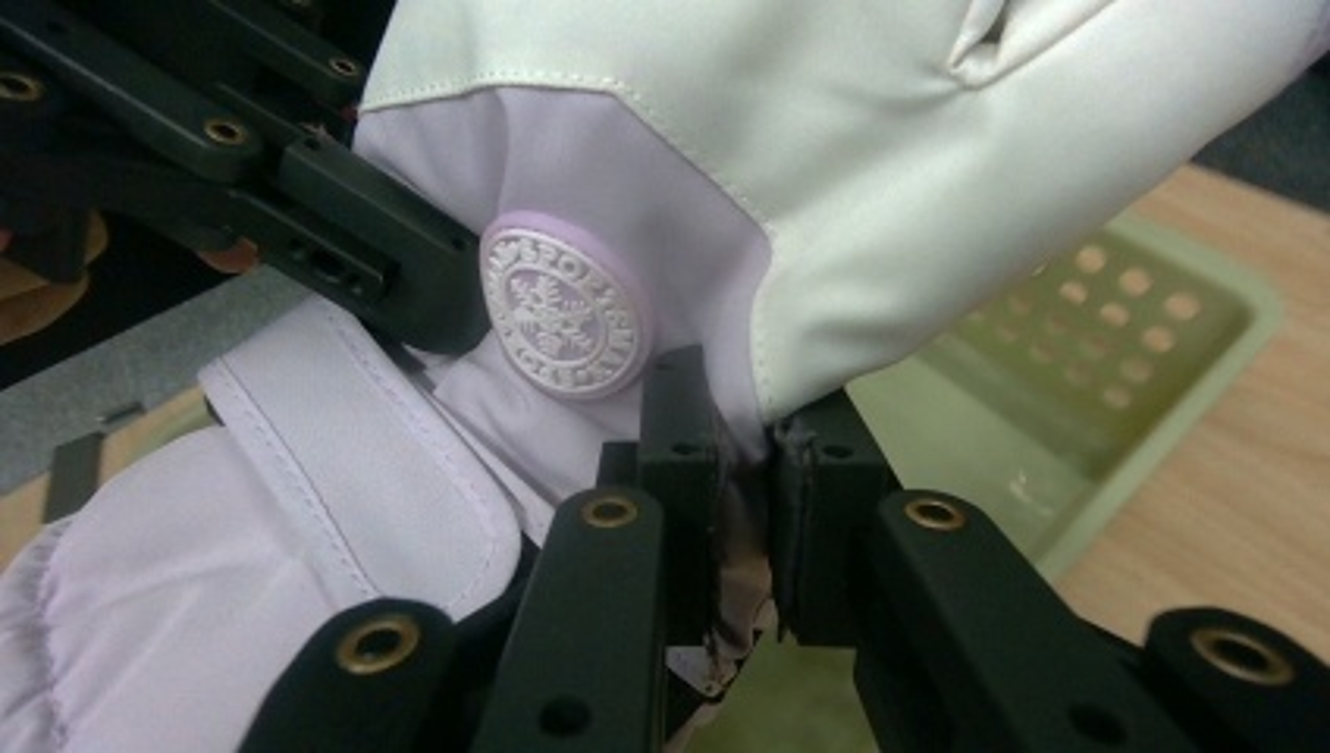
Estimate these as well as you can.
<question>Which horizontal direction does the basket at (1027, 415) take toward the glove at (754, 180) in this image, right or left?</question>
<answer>Left</answer>
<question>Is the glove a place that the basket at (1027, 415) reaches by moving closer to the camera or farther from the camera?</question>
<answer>Closer</answer>
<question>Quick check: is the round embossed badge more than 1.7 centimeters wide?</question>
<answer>Yes</answer>
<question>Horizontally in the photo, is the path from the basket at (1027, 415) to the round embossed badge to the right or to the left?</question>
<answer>Left</answer>
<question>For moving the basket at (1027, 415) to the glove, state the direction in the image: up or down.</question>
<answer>Up</answer>
